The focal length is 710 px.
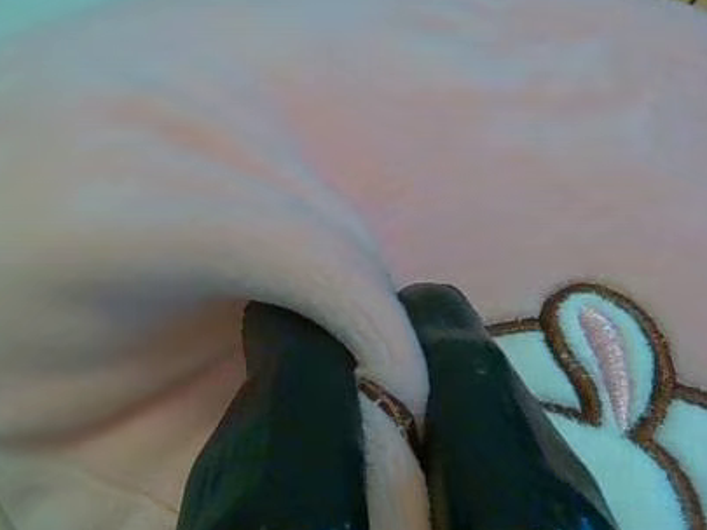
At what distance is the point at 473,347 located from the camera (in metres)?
0.074

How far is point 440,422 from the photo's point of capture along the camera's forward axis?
2.63 inches

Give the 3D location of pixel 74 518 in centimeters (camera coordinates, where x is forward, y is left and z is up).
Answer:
(12.4, 5.0, -4.5)

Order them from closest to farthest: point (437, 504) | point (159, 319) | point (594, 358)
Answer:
point (437, 504) < point (159, 319) < point (594, 358)

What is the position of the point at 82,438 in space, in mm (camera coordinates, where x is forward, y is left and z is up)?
(121, 47, -30)

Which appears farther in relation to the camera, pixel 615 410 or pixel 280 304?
pixel 615 410

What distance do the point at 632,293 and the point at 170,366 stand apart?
0.087 metres

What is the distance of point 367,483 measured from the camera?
65mm

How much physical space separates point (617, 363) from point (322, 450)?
0.079 metres

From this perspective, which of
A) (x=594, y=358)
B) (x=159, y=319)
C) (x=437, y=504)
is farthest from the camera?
(x=594, y=358)

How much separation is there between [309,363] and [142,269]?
0.119 feet

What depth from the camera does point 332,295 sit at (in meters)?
0.076

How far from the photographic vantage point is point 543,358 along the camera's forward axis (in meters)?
0.123

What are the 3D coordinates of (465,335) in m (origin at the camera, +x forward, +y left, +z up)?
(0.076, -0.012, -0.007)

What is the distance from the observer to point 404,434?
68mm

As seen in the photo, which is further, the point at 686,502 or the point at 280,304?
the point at 686,502

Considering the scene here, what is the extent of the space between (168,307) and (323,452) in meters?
0.043

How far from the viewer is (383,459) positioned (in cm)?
6.6

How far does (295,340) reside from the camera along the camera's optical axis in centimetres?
7.4

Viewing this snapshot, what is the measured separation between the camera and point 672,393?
0.125 meters

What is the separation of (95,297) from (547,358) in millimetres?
75

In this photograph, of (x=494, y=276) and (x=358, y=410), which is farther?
(x=494, y=276)
